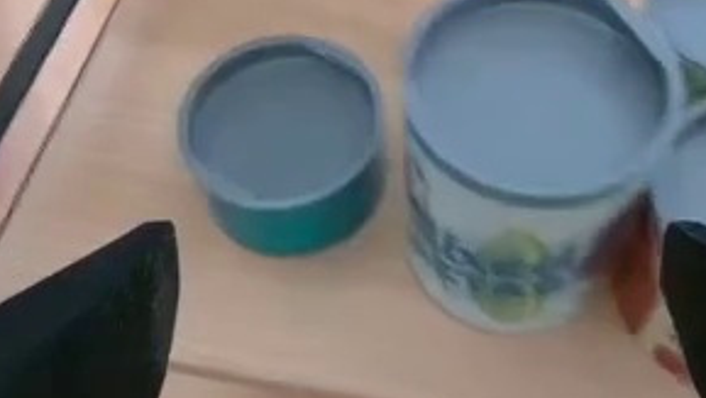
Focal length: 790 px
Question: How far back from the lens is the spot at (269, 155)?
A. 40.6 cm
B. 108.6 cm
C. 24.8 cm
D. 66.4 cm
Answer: C

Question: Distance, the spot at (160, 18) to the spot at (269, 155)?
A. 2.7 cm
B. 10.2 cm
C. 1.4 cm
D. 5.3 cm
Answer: B

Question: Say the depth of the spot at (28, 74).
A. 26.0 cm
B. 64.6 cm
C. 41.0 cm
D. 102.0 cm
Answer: A

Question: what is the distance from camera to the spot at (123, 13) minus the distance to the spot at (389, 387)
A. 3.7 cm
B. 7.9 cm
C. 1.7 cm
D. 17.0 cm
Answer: B

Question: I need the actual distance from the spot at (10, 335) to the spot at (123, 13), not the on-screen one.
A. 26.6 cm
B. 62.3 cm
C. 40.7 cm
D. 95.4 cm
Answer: A

